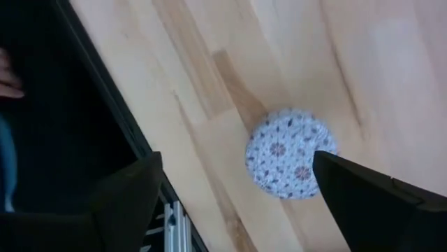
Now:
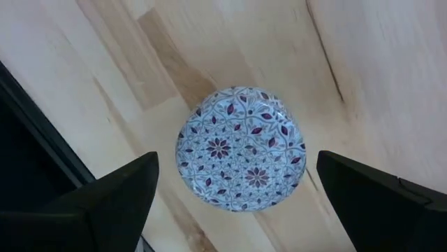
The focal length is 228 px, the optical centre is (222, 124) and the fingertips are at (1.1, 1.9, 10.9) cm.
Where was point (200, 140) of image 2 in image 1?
[265, 142]
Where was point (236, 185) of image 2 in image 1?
[286, 177]
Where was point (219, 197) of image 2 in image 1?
[272, 185]
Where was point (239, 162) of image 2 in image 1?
[291, 160]
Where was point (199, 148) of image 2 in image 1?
[264, 148]
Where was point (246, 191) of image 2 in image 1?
[293, 183]
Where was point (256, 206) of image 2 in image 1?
[298, 196]
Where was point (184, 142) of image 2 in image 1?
[253, 142]
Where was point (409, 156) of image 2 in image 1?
[413, 169]
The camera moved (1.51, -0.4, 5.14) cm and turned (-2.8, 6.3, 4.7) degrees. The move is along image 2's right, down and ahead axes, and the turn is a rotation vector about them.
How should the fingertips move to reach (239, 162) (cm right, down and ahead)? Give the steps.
In image 1: (291, 160)
Lens distortion: too large to triangulate
Estimated depth ≈ 10.0 cm
Right of the camera = (x - centre x) · depth / focal length = (239 - 222) · 10.0 / 228 = 0.7 cm
Down from the camera = (y - centre y) · depth / focal length = (162 - 124) · 10.0 / 228 = 1.7 cm
From the fingertips = (right, down, depth) - fingertips = (0.7, 1.7, 10.0) - (1.1, 1.9, 10.9) = (-0.4, -0.2, -0.9) cm
Between the fingers? yes
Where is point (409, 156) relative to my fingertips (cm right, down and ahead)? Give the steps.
In image 1: (413, 169)
Lens distortion: small
Corrected for the turn = (413, 169) rotated by (2.8, -6.3, -4.7) degrees = (375, 141)
Parallax in x = 375 - 409 = -34 px
Pixels from centre = 375 - 222 = 153 px
Depth = (focal length · move right - pixels from centre · move ahead) / parallax = (228 · 1.51 - 153 · 5.14) / (-34) = (344.28 - 786.42) / (-34) = -442.14 / (-34) = 13.0 cm
Right of the camera ≈ 10.9 cm
Down from the camera ≈ 1.8 cm
From the fingertips = (right, down, depth) - fingertips = (10.9, 1.8, 13.0) - (1.1, 1.9, 10.9) = (9.8, -0.1, 2.1) cm
Between the fingers? no
